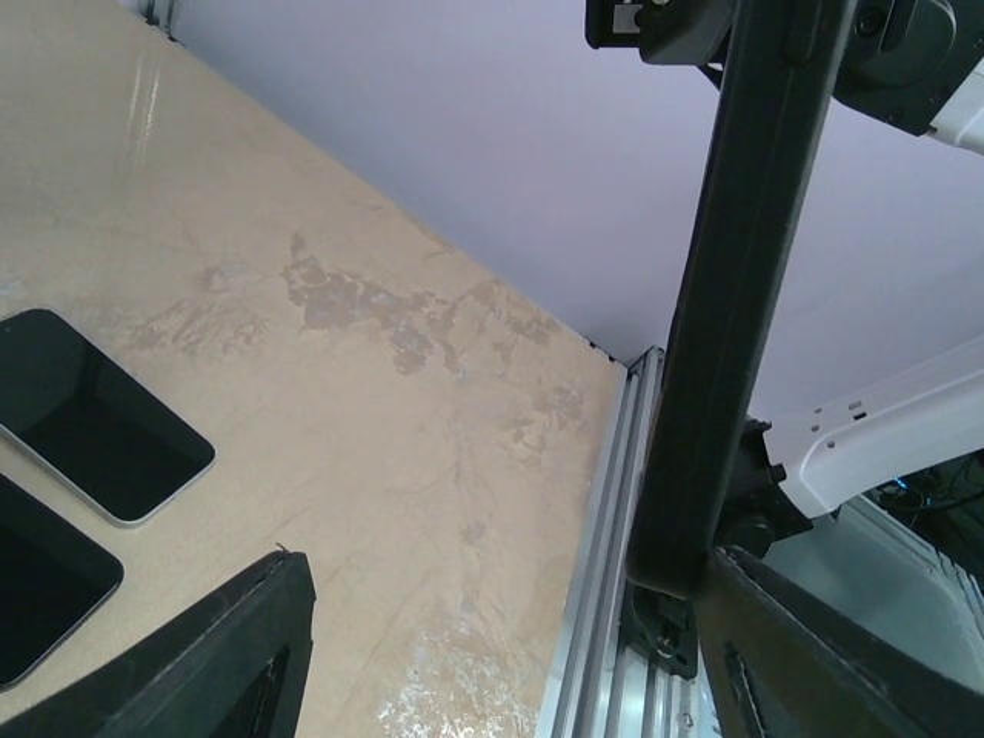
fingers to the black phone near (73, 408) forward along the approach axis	225 millimeters
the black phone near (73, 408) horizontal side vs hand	left
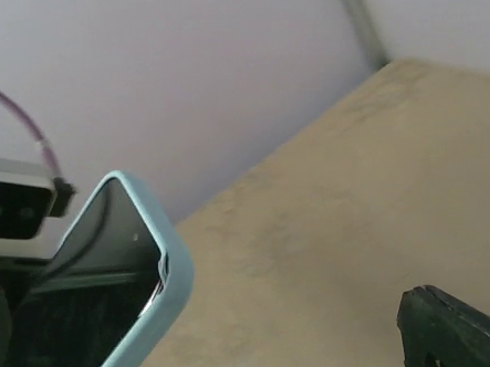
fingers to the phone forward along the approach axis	42 millimeters
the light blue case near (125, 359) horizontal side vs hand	left
